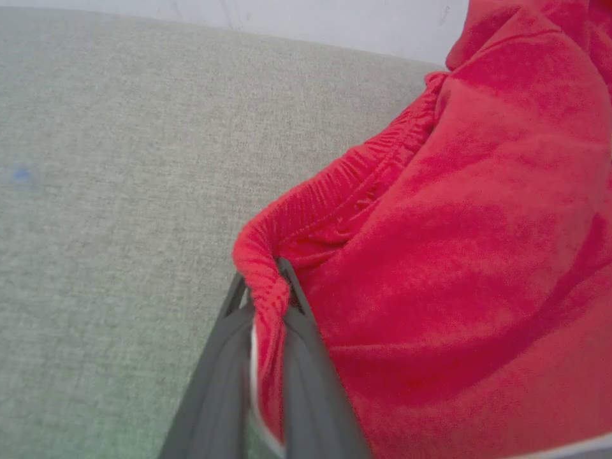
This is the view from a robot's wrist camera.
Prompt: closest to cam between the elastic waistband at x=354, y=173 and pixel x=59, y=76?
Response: elastic waistband at x=354, y=173

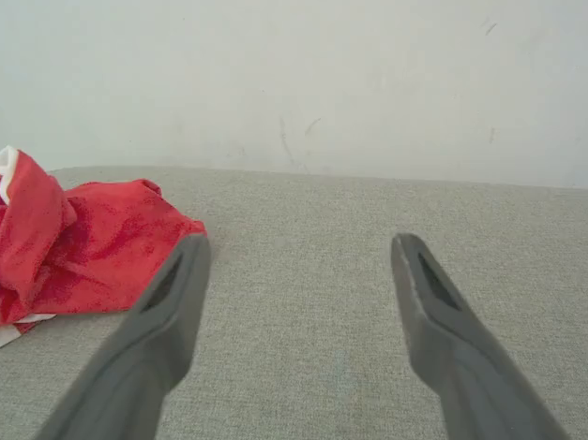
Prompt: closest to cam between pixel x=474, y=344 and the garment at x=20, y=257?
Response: pixel x=474, y=344

